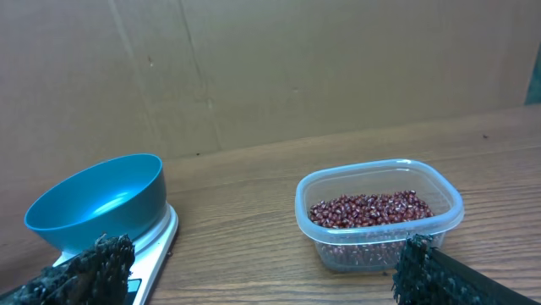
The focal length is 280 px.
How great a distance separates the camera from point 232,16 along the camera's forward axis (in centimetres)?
52.5

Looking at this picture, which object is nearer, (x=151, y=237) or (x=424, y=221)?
(x=424, y=221)

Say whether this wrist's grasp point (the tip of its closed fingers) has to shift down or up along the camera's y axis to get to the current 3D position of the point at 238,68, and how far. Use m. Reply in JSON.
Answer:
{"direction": "up", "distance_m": 0.206}

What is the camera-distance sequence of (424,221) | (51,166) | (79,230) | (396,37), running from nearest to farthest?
(424,221), (79,230), (396,37), (51,166)

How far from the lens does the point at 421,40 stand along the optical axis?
52.7 centimetres

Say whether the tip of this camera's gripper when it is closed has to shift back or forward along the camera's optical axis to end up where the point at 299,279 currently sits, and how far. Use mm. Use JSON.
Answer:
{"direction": "forward", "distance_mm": 204}

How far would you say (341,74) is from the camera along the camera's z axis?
0.562m

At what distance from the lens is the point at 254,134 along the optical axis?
24.88 inches

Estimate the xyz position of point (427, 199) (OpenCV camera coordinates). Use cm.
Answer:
(18.0, 5.5, 31.0)

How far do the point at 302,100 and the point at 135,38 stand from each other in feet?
1.192

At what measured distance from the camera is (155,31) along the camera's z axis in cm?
54.5

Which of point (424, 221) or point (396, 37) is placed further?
point (396, 37)

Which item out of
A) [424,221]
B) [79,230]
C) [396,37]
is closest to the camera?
[424,221]

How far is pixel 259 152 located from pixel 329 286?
1.184 ft

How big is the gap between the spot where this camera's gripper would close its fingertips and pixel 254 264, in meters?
0.255

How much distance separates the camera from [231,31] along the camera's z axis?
1.764 ft

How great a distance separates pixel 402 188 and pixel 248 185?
254mm

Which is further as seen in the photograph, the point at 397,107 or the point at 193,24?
the point at 397,107

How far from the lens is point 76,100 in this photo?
61.7 centimetres

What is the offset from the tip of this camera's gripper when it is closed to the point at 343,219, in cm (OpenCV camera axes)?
(8.3, 4.1, 20.7)

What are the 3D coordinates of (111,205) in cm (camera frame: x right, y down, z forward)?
(-24.3, 8.4, 42.2)

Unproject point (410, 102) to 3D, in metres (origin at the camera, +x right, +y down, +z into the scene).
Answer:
(0.302, -0.104, 0.581)

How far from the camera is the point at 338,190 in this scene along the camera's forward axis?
34.6 centimetres

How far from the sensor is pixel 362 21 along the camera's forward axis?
1.699 feet

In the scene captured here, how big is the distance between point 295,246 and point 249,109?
0.345 meters

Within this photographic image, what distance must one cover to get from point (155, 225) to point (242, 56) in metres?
0.362

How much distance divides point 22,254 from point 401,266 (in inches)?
22.25
